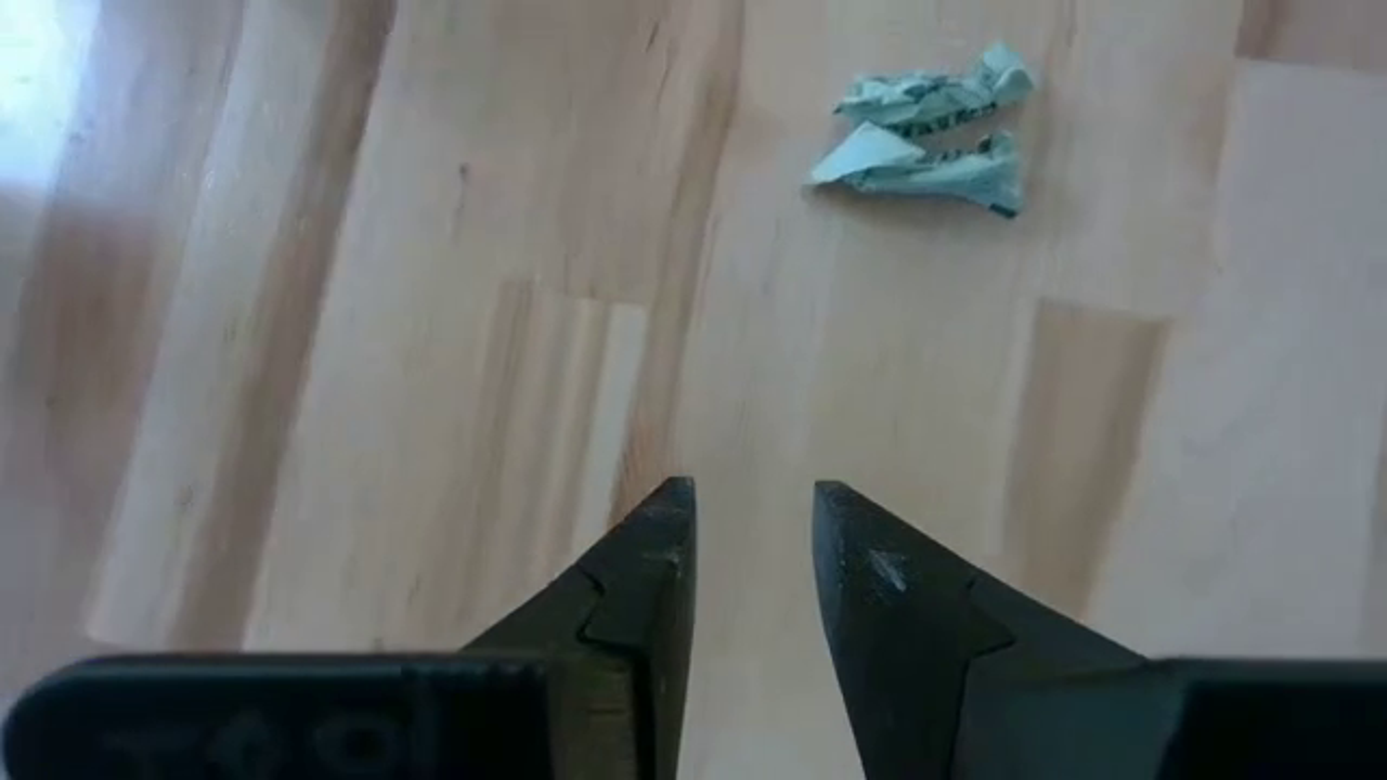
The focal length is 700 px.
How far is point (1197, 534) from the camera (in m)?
0.163
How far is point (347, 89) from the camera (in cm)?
19.2
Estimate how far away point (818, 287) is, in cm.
17.6
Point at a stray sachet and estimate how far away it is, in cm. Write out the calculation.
Pixel: (878, 163)
Opposite edges: (839, 147), (1018, 177)
Size in the image = sqrt((1018 - 839)^2 + (177 - 147)^2) = 181 px
Real size: about 4.5 cm
Depth = focal length * real size / size in the image = 700 * 4.5 / 181 = 17.4 cm
